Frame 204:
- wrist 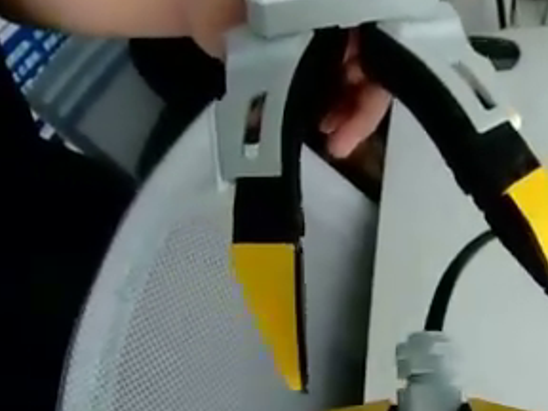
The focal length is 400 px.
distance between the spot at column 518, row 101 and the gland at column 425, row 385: 38.6 centimetres
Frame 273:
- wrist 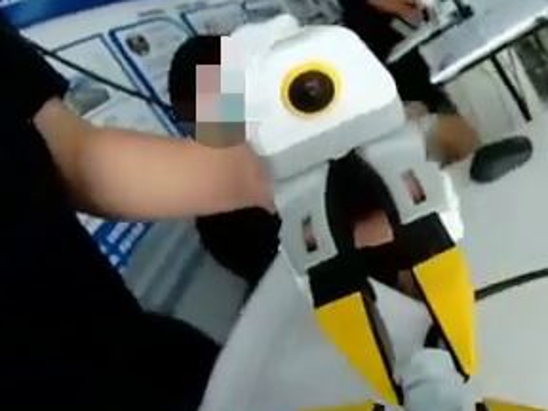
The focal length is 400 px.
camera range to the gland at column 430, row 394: 10.0 centimetres
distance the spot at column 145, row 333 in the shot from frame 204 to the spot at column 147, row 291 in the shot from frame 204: 2.9 centimetres
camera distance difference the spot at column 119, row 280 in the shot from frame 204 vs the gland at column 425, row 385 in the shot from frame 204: 15.8 centimetres
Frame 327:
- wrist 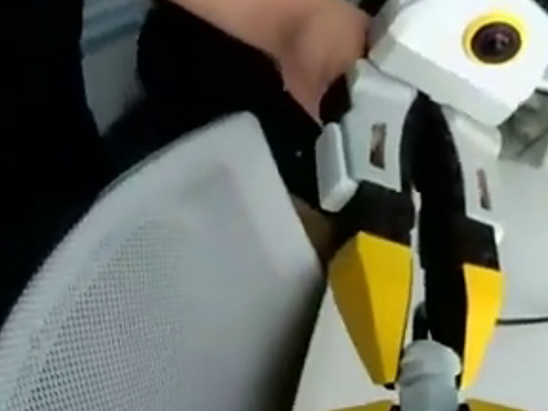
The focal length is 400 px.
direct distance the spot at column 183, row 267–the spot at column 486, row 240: 23.0 centimetres
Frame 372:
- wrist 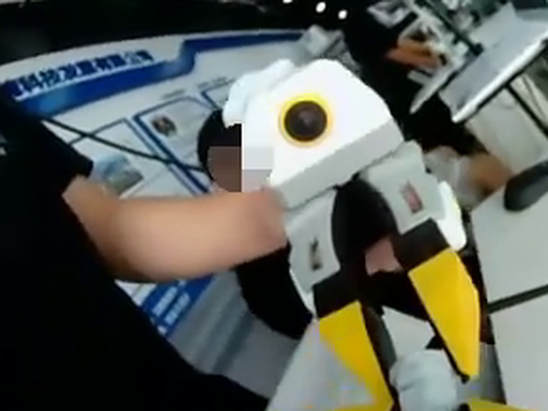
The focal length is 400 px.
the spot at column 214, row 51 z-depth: 304.0 centimetres
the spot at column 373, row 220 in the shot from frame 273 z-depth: 21.7 centimetres
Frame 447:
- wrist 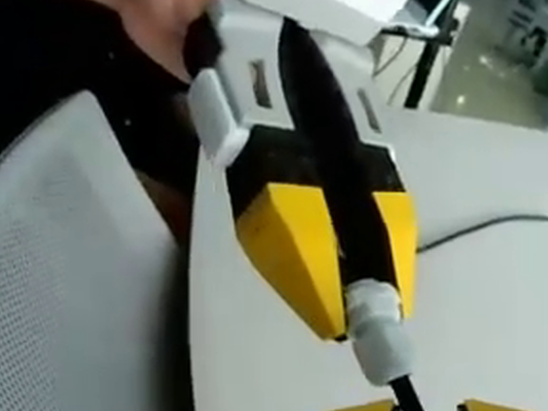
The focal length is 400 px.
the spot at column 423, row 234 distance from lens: 43.0 centimetres
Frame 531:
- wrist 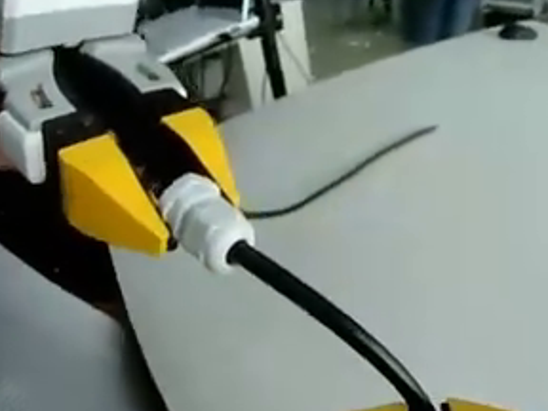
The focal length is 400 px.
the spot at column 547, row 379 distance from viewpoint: 19.6 centimetres
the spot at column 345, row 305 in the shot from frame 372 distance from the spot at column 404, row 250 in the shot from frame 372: 3.5 centimetres
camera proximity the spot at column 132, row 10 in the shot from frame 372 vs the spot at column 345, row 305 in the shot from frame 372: the spot at column 345, row 305 in the shot from frame 372
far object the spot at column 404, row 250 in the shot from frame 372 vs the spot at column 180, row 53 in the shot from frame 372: the spot at column 180, row 53 in the shot from frame 372
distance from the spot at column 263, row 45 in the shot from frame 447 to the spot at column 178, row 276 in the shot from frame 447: 29.2 centimetres
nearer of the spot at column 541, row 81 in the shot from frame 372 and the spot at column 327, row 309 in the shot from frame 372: the spot at column 327, row 309 in the shot from frame 372
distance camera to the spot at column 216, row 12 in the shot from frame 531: 73.4 centimetres
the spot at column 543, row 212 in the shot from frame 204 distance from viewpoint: 9.9 centimetres
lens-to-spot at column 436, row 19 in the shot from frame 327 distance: 13.6 centimetres
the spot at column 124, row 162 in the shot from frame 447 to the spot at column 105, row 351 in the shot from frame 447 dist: 15.7 centimetres
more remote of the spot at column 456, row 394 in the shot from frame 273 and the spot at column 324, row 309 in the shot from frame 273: the spot at column 324, row 309 in the shot from frame 273
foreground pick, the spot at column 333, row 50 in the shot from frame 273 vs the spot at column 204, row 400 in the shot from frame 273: the spot at column 333, row 50 in the shot from frame 273
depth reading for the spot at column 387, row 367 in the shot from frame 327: 11.5 centimetres
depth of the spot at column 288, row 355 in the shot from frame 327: 35.2 centimetres
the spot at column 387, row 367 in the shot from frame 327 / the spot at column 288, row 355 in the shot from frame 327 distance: 25.3 centimetres
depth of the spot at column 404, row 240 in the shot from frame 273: 16.0 centimetres
